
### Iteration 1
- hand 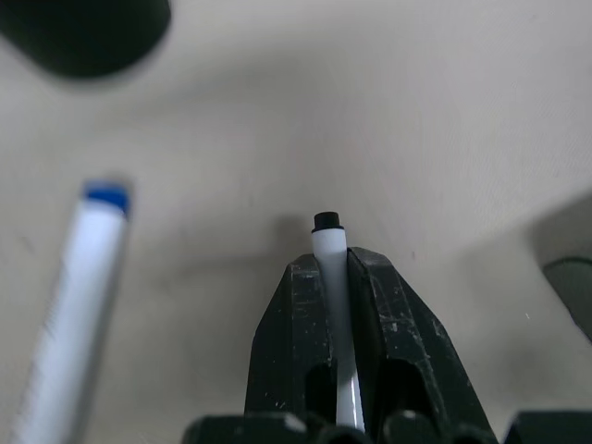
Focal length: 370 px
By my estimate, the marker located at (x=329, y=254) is 10 cm from the camera.

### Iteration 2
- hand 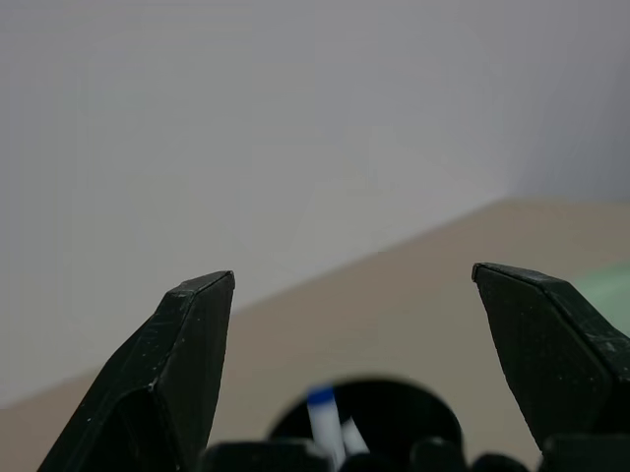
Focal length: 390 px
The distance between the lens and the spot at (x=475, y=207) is 84 cm.
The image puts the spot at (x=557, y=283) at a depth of 8 cm.
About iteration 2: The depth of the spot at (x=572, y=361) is 7 cm.
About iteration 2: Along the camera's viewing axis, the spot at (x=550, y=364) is 7 cm out.
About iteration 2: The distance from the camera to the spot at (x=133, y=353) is 6 cm.
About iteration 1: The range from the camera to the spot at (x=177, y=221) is 13 cm.
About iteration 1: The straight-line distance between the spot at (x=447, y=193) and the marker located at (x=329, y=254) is 6 cm.
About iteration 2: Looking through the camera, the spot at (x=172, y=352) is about 6 cm away.
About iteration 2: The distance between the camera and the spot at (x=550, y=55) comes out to 85 cm.
